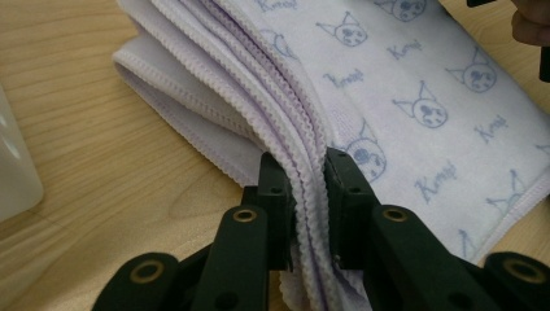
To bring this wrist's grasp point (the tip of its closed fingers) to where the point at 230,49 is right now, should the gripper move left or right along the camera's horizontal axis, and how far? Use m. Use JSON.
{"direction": "left", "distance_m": 0.026}

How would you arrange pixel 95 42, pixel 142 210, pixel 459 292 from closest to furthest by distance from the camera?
pixel 459 292 → pixel 142 210 → pixel 95 42

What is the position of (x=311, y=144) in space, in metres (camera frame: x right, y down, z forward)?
(0.012, -0.004, 0.096)

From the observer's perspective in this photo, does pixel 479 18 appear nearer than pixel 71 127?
No

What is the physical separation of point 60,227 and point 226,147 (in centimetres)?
6.8

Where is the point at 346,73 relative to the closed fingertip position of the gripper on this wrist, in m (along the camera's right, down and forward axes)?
(0.027, -0.050, 0.030)

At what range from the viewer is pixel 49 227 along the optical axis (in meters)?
0.102

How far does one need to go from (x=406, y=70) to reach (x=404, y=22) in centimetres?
3.7

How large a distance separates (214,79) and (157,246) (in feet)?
0.215

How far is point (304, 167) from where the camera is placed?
0.294 feet

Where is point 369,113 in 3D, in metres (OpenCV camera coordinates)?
(0.045, -0.020, 0.135)

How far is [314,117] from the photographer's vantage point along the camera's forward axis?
100mm

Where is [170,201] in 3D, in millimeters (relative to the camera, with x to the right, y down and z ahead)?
(-43, 19, 115)

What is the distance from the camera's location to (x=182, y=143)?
0.396 feet

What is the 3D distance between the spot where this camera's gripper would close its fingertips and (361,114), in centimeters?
4.5

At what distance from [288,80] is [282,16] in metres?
0.066

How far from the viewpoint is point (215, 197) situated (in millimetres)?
120

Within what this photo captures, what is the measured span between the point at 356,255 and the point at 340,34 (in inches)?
4.89

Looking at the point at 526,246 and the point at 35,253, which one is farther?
the point at 526,246

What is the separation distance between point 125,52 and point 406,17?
0.162m

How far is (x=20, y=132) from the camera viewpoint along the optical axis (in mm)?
115

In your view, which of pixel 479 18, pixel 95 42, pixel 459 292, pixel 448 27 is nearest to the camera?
pixel 459 292

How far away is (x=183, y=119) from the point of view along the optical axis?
0.112 metres

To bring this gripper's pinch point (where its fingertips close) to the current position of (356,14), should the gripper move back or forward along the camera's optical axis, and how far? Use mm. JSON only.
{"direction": "forward", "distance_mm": 53}

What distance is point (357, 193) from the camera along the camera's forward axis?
0.246 ft

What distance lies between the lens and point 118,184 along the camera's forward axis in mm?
114

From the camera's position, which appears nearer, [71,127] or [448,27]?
[71,127]
